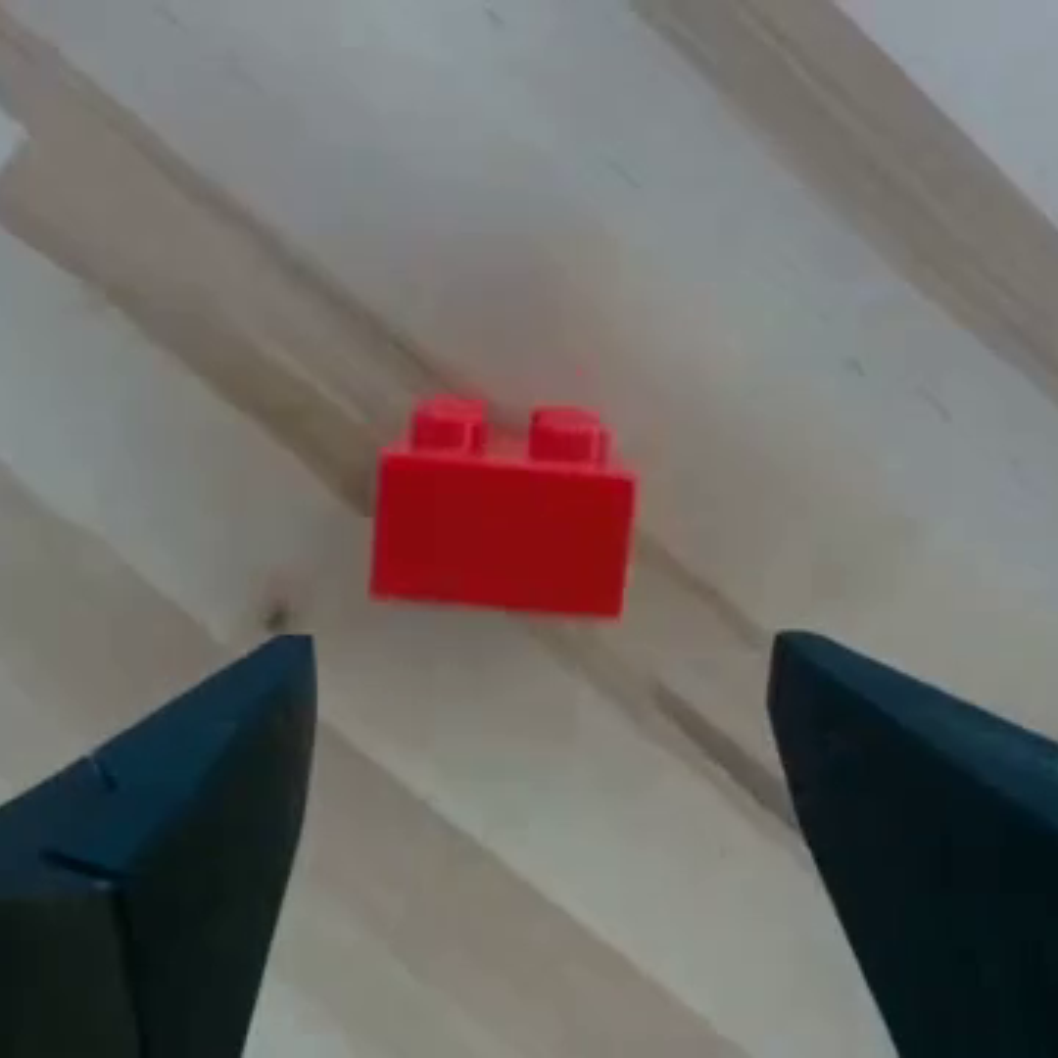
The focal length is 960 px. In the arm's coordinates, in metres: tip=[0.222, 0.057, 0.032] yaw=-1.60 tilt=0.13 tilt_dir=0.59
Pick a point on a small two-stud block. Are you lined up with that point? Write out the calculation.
Small two-stud block: pixel (504, 524)
Spot straight below the gripper: (569, 645)
Offset right in the picture ≈ -0.008 m
Offset up in the picture ≈ 0.016 m
Picture right, in the arm's axes = (cos(yaw), sin(yaw)) = (cos(-1.60), sin(-1.60)) = (-0.029, -1.000)
Picture up, in the arm's axes = (-sin(yaw), cos(yaw)) = (1.000, -0.029)
Move = offset right · picture right + offset up · picture up = -0.008 · (-0.029, -1.000) + 0.016 · (1.000, -0.029) = (0.016, 0.008) m
Target = tip + move = (0.222, 0.057) + (0.016, 0.008) = (0.238, 0.065) m
Length of the move = √(0.016² + 0.008²) = 0.018 m
Lined up (within 0.02 m)? 0.018 < 0.02, so yes
